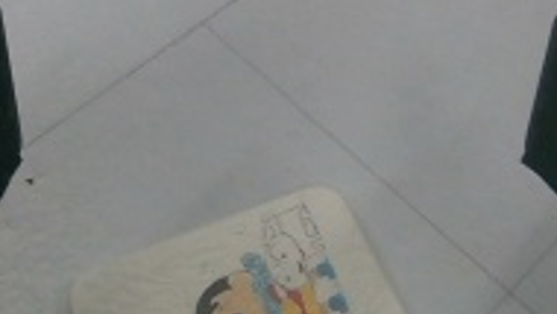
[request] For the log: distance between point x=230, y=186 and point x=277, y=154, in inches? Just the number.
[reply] 0.5
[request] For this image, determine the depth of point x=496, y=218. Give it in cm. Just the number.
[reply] 13.6
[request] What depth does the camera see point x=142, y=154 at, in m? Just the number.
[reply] 0.144
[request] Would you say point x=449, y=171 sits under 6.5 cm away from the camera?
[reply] No
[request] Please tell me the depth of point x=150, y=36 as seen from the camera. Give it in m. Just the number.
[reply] 0.160
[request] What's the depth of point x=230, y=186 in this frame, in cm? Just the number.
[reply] 14.0
